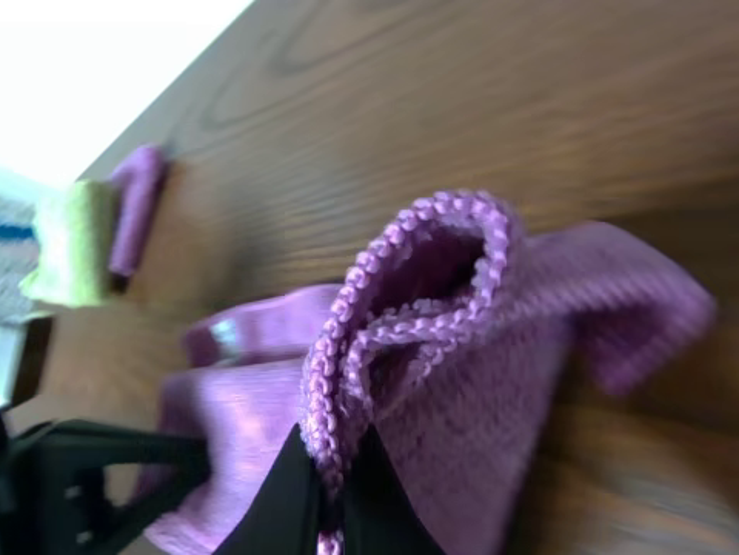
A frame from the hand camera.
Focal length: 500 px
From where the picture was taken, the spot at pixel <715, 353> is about 120 mm away.
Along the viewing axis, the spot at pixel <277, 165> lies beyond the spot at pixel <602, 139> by 146 mm.
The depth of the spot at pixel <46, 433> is 227 mm.
